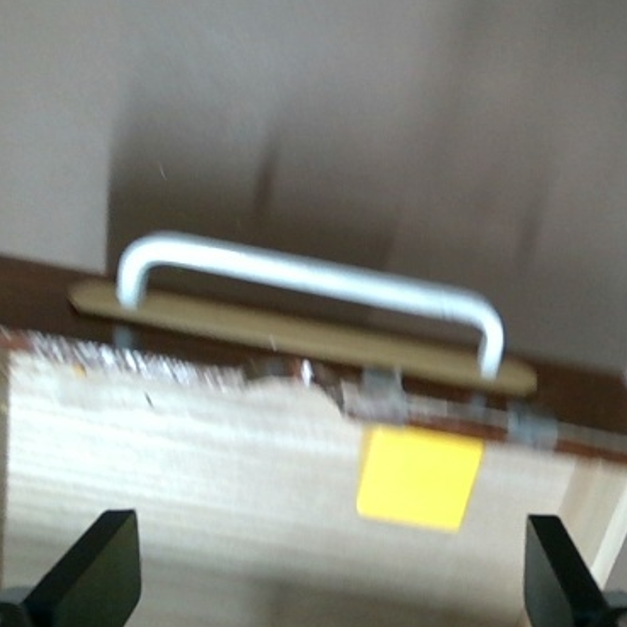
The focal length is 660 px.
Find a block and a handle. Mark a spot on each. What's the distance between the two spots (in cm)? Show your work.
Block: pixel (420, 478), depth ≈ 29.7 cm
Handle: pixel (311, 276), depth ≈ 27.7 cm
Gap in the image plane ≈ 10.2 cm
Depth gap = 29.7 - 27.7 = 2.0 cm
Straight-line distance = √(gap in the image plane² + depth gap²) = √(10.2² + 2.0²) = 10.4 cm
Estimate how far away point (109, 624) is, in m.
0.133
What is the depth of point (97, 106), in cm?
38.9
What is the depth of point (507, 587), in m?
0.381
